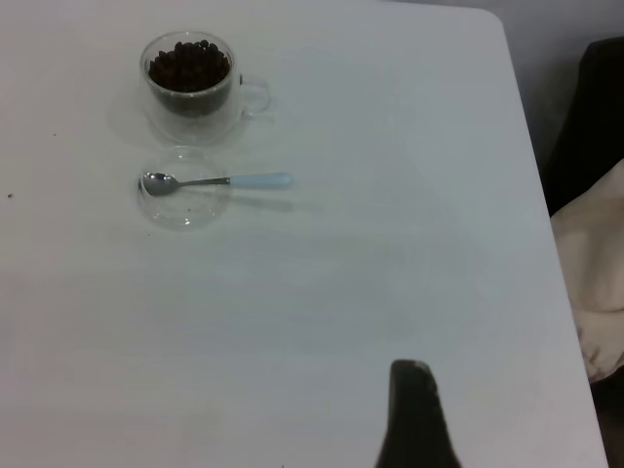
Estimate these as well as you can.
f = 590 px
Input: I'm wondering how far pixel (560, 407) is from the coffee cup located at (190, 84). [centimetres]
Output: 42.2 centimetres
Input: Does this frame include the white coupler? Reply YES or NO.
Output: NO
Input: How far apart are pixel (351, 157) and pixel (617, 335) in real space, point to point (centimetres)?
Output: 39.3 centimetres
